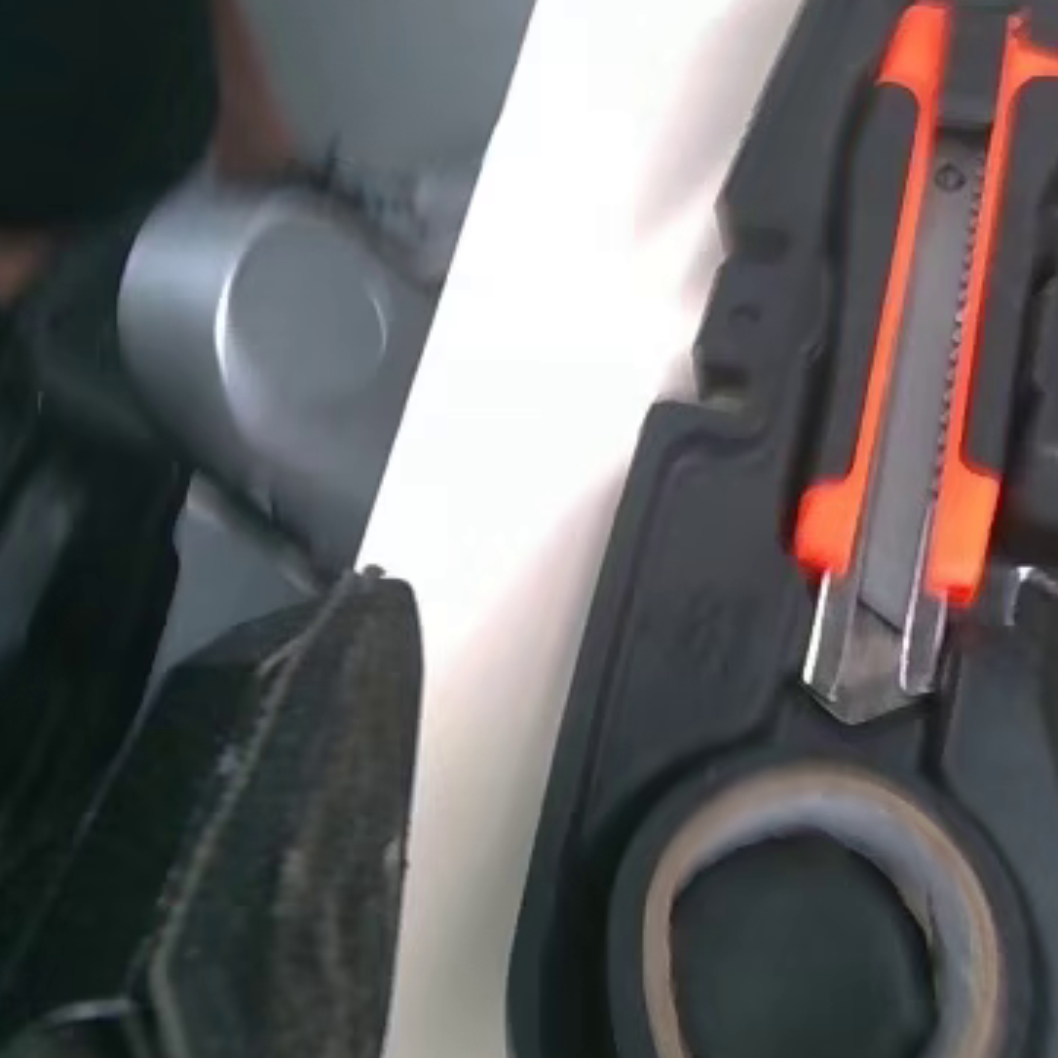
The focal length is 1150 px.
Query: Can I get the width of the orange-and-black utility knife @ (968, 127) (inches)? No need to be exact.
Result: roughly 1 inch
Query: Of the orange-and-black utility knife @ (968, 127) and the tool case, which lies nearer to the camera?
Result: the tool case
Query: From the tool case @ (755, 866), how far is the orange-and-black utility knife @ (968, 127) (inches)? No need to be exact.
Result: roughly 5 inches
